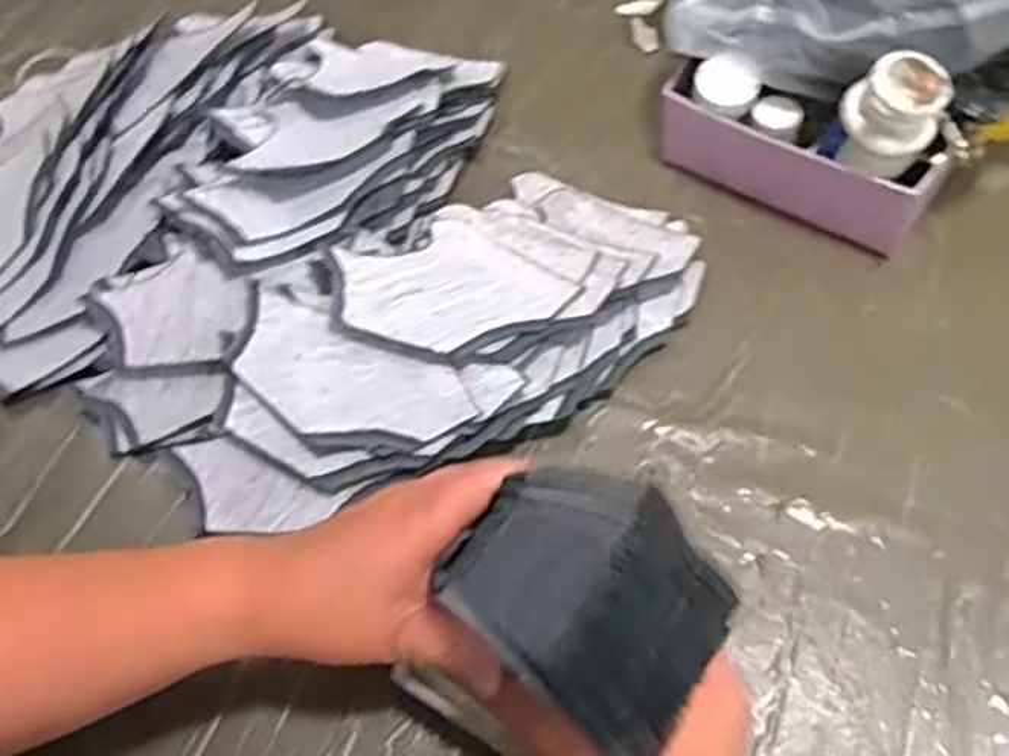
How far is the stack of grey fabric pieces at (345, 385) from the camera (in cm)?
55.5
